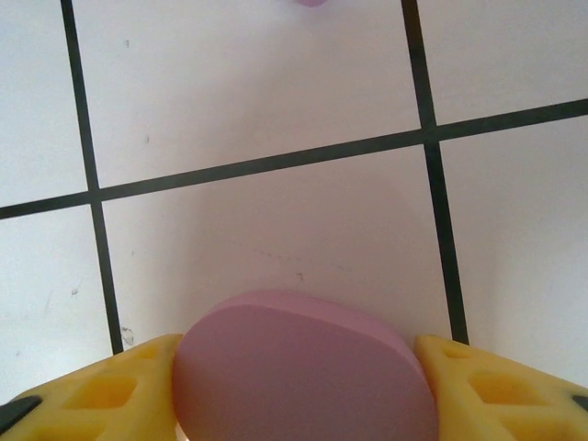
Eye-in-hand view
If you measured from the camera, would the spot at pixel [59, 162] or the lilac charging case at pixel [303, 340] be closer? The lilac charging case at pixel [303, 340]
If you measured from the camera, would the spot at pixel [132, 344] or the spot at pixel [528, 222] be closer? The spot at pixel [528, 222]
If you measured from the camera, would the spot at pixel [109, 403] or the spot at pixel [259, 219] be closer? The spot at pixel [109, 403]
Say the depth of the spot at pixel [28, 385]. 0.118 m
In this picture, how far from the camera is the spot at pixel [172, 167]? 0.107 m
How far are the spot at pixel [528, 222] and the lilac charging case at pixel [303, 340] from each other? 0.064 m
